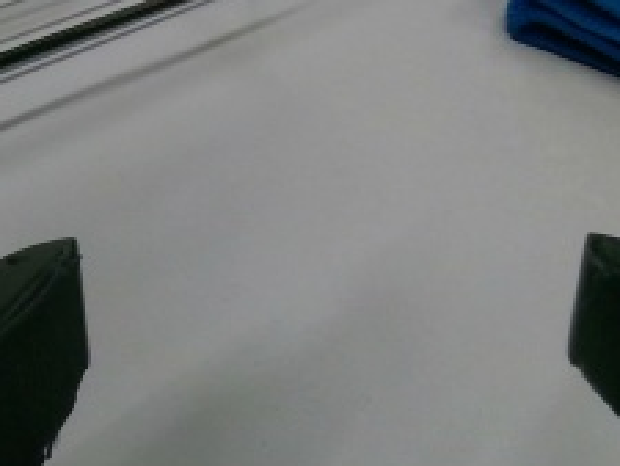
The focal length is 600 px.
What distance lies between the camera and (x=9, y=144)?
0.170m

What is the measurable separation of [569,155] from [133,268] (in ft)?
0.449

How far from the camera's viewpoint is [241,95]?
0.192m

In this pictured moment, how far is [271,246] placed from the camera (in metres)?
0.161

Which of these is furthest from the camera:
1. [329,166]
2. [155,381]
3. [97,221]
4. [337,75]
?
[337,75]

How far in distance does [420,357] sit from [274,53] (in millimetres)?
116

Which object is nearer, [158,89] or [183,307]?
[183,307]

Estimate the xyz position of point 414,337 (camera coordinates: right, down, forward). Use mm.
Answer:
(25, 26, 150)

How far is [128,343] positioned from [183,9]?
13.1 centimetres

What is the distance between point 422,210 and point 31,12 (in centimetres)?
15.3

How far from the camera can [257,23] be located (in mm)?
214

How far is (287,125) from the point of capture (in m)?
0.187

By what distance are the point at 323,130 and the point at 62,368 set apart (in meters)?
0.122

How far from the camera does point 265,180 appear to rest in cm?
17.3

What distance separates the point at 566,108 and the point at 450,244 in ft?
0.245

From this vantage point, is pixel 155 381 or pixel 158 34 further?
pixel 158 34

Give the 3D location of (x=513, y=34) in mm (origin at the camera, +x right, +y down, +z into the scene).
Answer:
(74, -72, 224)

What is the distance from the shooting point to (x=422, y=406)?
14.0 centimetres

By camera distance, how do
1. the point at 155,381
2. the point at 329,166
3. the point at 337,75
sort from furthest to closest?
1. the point at 337,75
2. the point at 329,166
3. the point at 155,381

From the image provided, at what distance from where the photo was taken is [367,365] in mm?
144

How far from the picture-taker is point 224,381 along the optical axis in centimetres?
13.7

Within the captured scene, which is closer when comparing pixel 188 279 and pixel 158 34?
pixel 188 279

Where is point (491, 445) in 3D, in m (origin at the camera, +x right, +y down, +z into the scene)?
(0.040, 0.047, 0.137)
